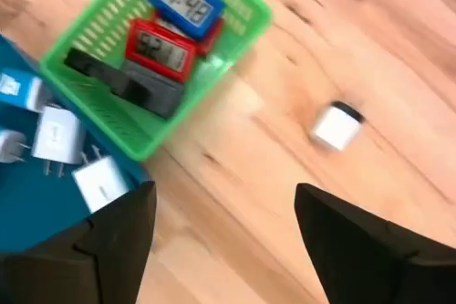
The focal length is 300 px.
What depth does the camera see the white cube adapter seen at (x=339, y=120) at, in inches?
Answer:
roughly 9.7 in
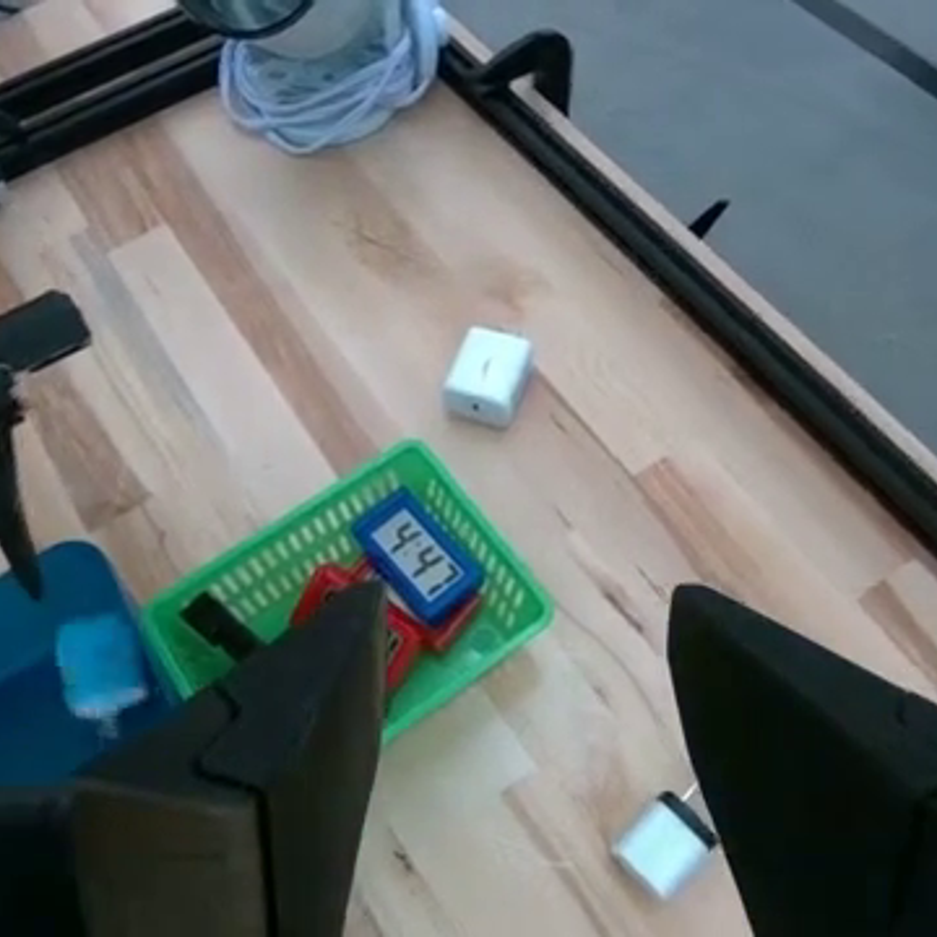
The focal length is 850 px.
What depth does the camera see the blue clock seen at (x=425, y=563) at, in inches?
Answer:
roughly 16.1 in
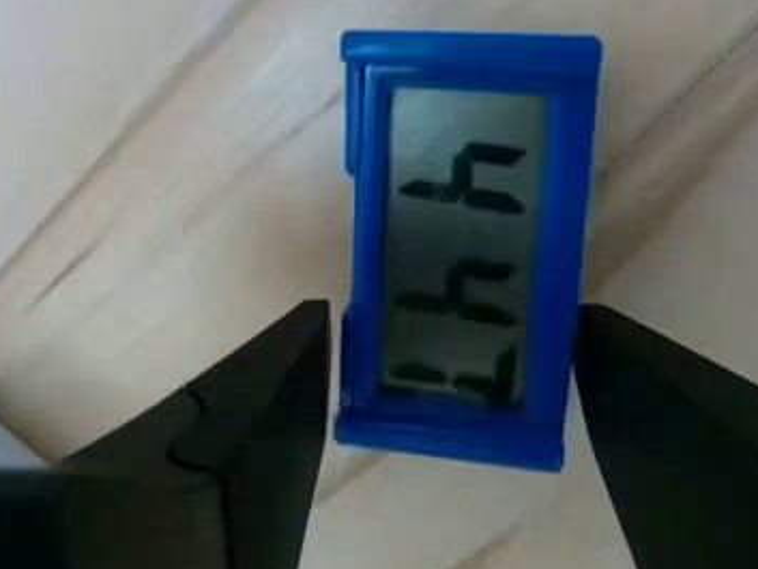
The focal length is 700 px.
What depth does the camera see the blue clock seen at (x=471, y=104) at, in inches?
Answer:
roughly 3.7 in
